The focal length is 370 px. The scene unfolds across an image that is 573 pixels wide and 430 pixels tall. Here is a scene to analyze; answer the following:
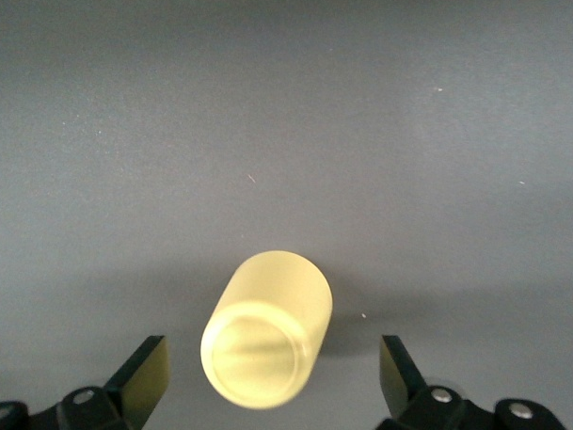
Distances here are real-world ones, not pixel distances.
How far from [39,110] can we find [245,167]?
15.4cm

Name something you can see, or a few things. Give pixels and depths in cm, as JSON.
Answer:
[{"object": "yellow cup", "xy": [268, 331], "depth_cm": 17.1}]

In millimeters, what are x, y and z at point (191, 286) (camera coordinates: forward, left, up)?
(263, 69, -52)

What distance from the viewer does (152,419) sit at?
0.277 meters

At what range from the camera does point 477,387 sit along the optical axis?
250 millimetres

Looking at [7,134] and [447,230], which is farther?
[7,134]

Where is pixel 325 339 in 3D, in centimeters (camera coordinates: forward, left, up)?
(25.7, -2.8, -8.9)

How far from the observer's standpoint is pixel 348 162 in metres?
0.244

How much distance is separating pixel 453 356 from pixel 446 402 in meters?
0.173

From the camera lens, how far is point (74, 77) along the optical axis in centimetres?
25.6

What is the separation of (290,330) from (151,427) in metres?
0.187

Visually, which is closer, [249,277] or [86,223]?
[249,277]

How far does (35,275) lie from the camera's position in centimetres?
27.4

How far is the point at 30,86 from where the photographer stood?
26.0cm

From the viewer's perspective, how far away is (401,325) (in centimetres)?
25.1

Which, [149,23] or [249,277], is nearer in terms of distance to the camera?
[249,277]

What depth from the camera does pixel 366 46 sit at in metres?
0.235
